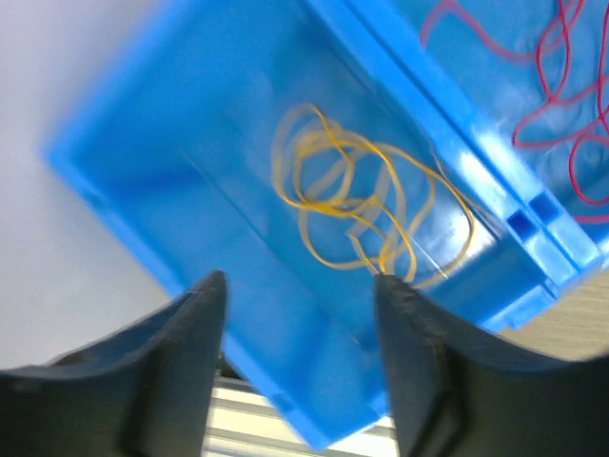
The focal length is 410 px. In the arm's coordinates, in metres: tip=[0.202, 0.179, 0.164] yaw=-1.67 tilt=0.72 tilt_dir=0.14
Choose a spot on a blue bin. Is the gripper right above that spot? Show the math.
Blue bin: at (162, 149)
Spot straight below the gripper: (351, 220)
Error right in the picture ≈ -0.113 m
Error up in the picture ≈ 0.048 m
Picture right, in the arm's axes = (cos(yaw), sin(yaw)) = (cos(-1.67), sin(-1.67)) = (-0.099, -0.995)
Picture up, in the arm's axes = (-sin(yaw), cos(yaw)) = (0.995, -0.099)
Move = error right × picture right + error up × picture up = -0.113 × (-0.099, -0.995) + 0.048 × (0.995, -0.099) = (0.059, 0.108) m
Goal = tip + move = (0.202, 0.179) + (0.059, 0.108) = (0.261, 0.287) m
Length of the move = √(0.059² + 0.108²) = 0.123 m
Lined up (within 0.02 m)? 0.123 ≥ 0.02, so no
